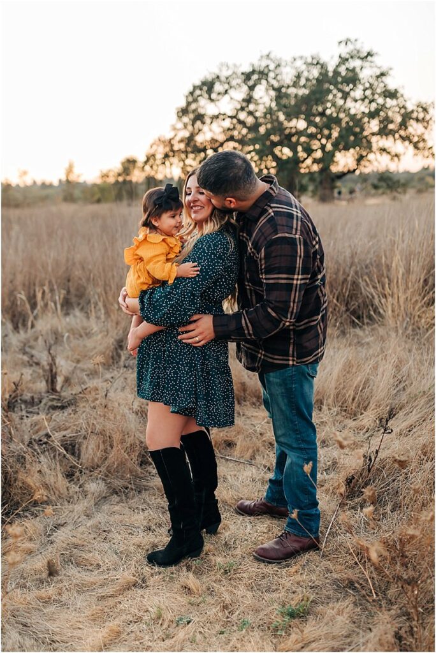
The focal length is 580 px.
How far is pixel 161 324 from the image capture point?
7.45 feet

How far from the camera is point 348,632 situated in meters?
2.13

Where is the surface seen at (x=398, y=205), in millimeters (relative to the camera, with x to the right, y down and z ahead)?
(2407, -1623, 7762)

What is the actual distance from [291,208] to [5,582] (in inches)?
83.3

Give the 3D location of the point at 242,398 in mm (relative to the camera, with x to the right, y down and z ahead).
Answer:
(181, 534, 4281)

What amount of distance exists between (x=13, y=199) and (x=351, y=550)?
15.2m

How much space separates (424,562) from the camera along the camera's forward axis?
2.19 metres

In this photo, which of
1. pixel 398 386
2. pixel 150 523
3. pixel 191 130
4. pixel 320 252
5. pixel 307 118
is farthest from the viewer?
pixel 307 118

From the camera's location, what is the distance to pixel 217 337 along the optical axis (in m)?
2.31

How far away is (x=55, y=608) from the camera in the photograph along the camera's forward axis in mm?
2477

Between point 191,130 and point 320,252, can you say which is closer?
point 320,252

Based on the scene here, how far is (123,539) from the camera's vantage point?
9.59ft

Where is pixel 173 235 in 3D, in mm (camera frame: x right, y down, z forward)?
(-178, -365, 2334)

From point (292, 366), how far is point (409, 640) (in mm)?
1062

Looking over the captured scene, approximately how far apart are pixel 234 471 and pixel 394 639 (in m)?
1.53

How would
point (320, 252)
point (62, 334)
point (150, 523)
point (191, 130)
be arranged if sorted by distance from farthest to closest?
point (191, 130) → point (62, 334) → point (150, 523) → point (320, 252)

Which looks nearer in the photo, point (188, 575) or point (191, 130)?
point (188, 575)

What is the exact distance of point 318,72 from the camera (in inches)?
799

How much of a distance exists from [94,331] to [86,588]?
138 inches

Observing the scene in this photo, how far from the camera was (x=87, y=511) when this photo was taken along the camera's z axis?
3.20m

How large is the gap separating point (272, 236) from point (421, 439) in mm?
1620

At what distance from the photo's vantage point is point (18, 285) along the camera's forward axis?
21.8ft

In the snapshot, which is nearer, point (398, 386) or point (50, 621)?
point (50, 621)
